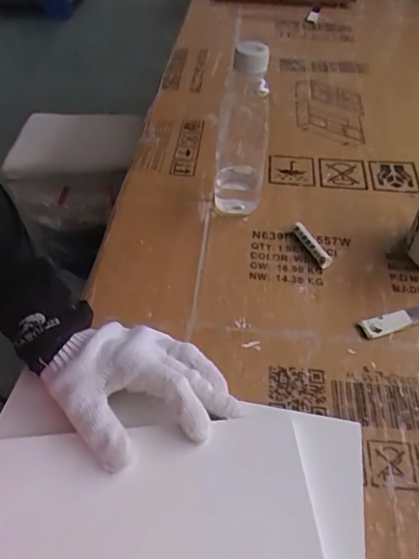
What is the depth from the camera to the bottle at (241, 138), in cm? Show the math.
Opposite edges: (251, 40), (236, 215)
Actual span across the view ≈ 19.0 cm
Span in pixels = √((251 - 236)² + (215 - 40)²) = 176 px
Focal length ≈ 470 px
Depth = focal length · actual span / span in pixels = 470 · 19.0 / 176 = 50.7 cm
